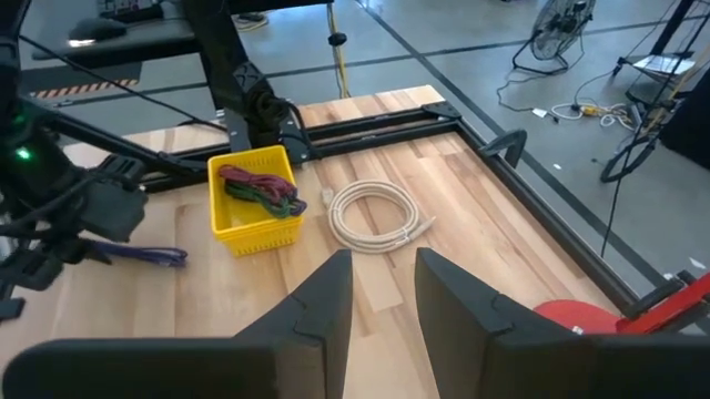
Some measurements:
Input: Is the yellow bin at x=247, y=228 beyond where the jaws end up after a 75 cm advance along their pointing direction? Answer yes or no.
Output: no
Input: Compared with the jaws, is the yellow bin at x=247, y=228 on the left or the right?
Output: left
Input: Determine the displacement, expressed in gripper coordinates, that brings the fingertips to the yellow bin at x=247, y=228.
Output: left by 13.9 cm, down by 13.0 cm, forward by 30.6 cm
